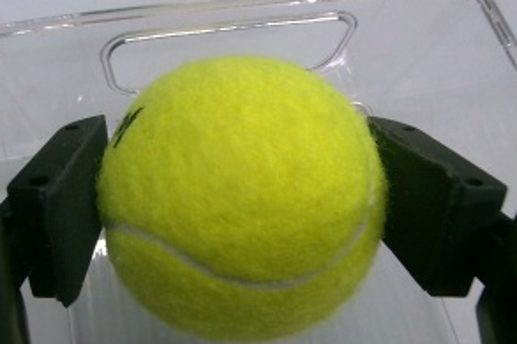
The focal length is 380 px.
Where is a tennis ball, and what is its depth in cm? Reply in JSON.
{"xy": [242, 186], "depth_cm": 7.5}
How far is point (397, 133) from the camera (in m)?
0.097
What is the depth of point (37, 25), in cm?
10.6
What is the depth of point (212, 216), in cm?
7.5
